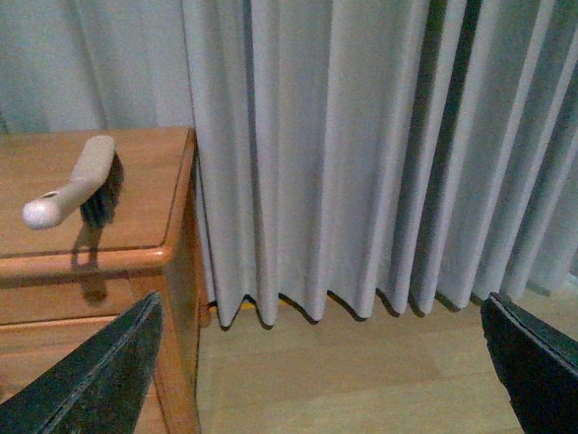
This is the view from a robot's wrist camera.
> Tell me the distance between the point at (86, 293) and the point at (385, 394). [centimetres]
It comes to 66.6 centimetres.
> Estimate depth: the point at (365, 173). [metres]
Its depth is about 0.848 metres.
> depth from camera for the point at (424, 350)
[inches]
Somewhere near 37.4 inches.
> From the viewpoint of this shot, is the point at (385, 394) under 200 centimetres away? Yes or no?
Yes.
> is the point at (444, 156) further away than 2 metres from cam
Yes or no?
No.
